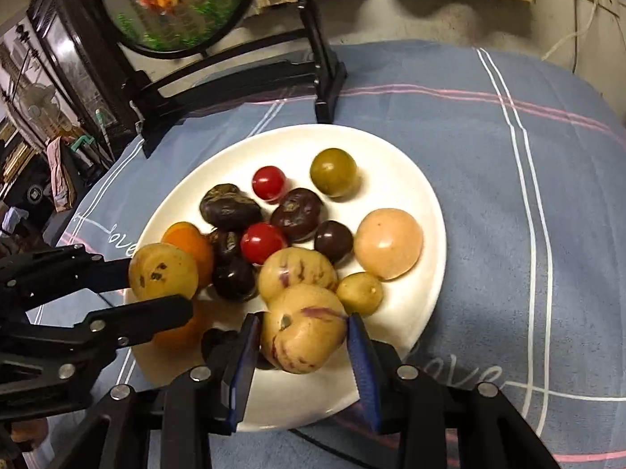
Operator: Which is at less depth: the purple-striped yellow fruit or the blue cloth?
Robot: purple-striped yellow fruit
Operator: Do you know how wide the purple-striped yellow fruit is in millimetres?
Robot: 36
